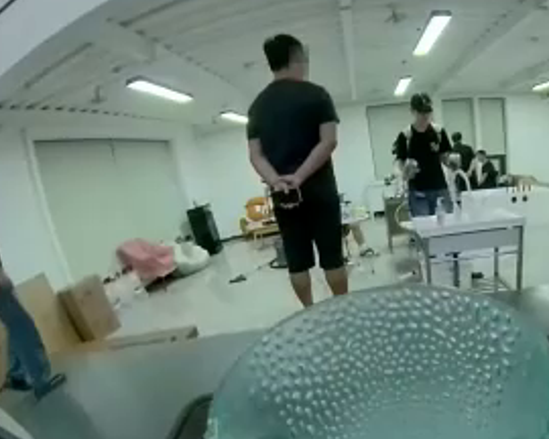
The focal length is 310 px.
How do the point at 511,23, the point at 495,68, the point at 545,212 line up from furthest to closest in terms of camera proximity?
the point at 495,68, the point at 545,212, the point at 511,23

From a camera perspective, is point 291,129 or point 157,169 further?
point 157,169

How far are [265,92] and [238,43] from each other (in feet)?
7.842

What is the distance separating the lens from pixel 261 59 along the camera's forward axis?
4.189m

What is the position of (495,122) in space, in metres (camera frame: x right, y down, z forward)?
(4.229, -2.234, 5.233)

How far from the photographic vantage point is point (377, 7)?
263.7 centimetres

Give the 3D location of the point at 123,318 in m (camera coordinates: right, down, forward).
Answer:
(-2.094, 1.206, 4.152)

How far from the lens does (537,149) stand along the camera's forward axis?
485.5 centimetres

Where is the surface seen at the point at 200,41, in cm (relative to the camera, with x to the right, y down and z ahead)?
(-87.8, -189.5, 340.8)

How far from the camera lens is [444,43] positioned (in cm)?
377.2

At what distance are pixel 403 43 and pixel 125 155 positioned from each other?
15.333ft

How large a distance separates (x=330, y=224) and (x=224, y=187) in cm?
528.0

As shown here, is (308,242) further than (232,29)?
No

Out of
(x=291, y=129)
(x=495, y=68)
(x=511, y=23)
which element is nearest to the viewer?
(x=291, y=129)

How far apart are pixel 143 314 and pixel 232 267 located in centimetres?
165.0

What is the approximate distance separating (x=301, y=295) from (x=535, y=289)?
1.552m

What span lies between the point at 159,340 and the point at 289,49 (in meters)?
2.435

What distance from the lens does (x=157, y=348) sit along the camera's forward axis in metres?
2.489

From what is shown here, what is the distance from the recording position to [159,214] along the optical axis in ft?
20.335

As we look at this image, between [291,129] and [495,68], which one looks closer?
[291,129]

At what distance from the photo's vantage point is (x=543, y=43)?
3265mm

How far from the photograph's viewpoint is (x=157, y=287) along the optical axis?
5.164 m

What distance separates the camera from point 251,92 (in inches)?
214.83
